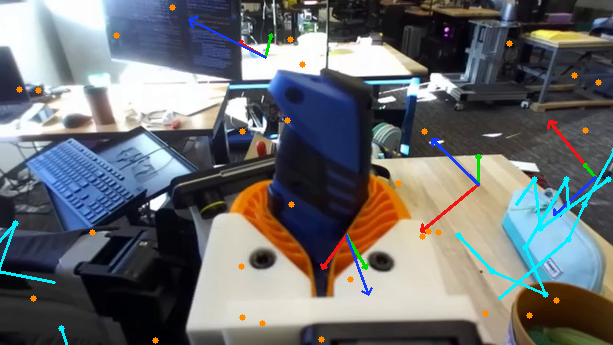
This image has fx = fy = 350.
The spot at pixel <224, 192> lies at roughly 11.0 inches from the camera.
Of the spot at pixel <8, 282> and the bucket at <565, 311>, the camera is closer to the spot at pixel <8, 282>.
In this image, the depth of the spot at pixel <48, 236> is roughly 14.7 inches.
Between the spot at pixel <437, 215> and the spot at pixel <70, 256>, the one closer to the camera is the spot at pixel <70, 256>.
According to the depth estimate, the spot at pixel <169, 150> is 40.5 inches from the camera.
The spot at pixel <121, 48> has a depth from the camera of 65.6 inches.
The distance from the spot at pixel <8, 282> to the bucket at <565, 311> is 26.0 inches.
